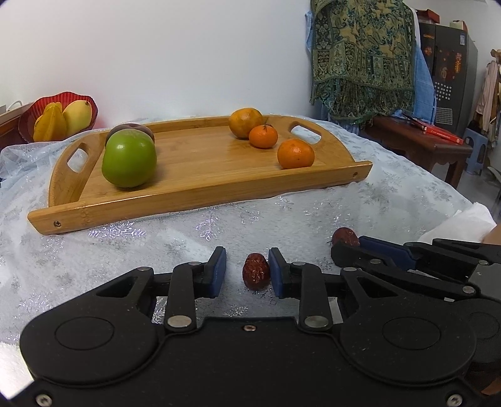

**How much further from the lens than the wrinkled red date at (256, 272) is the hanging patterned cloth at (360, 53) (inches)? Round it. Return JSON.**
{"result_in": 20}

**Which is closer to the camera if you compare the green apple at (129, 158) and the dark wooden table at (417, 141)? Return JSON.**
{"result": "green apple"}

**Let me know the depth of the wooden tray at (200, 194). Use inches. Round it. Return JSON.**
{"result_in": 8}

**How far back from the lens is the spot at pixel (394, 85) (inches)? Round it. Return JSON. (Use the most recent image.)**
{"result_in": 29}

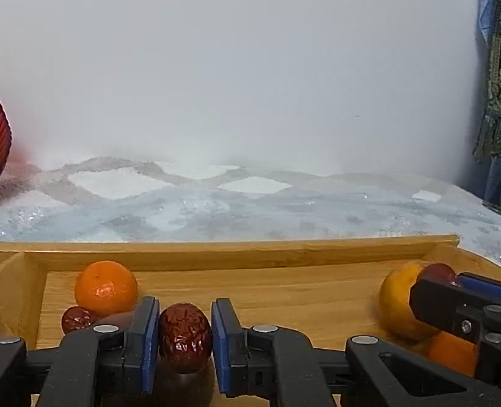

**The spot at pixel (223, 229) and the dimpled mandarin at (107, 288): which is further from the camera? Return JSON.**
{"result": "spot at pixel (223, 229)"}

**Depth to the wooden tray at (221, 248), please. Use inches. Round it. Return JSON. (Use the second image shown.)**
{"result_in": 13}

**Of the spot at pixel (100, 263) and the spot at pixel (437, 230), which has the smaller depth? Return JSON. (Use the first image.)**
{"result": "spot at pixel (100, 263)"}

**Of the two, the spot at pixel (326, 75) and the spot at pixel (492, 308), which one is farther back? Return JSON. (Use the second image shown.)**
{"result": "spot at pixel (326, 75)"}

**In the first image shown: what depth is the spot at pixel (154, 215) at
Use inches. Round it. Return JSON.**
{"result_in": 7}

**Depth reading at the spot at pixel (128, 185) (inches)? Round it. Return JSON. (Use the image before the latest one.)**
{"result_in": 8}

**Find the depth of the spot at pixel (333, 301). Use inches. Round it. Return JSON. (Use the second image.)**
{"result_in": 12}

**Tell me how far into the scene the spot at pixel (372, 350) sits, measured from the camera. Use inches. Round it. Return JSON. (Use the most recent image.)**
{"result_in": 4}

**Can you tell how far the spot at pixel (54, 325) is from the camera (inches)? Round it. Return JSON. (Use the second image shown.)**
{"result_in": 9}

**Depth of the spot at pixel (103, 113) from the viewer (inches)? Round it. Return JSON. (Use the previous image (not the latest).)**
{"result_in": 22}

